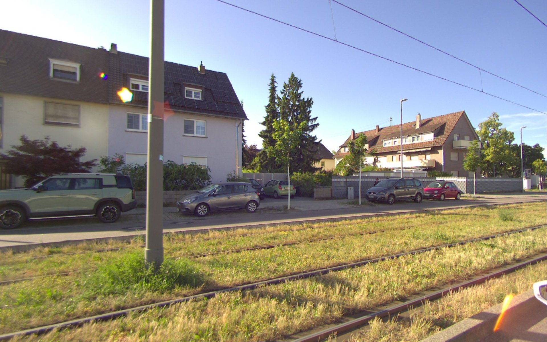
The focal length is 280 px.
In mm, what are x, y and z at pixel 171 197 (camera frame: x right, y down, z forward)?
(-5700, 1297, 15405)

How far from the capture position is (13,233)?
27.4 feet

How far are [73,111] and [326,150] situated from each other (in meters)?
65.2

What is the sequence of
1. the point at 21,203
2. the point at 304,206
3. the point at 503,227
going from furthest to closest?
the point at 304,206 > the point at 21,203 > the point at 503,227

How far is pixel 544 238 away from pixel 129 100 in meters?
21.8

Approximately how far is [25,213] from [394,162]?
4693cm

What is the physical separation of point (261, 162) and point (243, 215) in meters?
20.2

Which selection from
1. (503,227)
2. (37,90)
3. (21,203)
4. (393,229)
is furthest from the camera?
(37,90)

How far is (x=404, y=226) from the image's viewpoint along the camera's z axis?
28.6 ft

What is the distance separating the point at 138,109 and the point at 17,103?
653 centimetres

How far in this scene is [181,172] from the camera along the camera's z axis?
58.4 ft

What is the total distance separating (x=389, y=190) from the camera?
62.0ft

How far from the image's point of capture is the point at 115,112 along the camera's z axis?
19.4m

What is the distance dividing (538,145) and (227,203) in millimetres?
70147

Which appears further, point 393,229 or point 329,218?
point 329,218

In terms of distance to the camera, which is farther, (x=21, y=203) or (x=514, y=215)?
(x=514, y=215)

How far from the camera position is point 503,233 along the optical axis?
7.57 meters

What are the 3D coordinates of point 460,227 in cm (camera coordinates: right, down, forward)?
(569, 162, 864)

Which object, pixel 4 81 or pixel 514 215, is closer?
pixel 514 215

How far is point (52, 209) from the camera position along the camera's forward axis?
384 inches

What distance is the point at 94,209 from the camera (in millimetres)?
10434

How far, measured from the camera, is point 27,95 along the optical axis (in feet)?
55.9

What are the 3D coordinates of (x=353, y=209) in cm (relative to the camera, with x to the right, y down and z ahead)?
(404, 179, 1449)
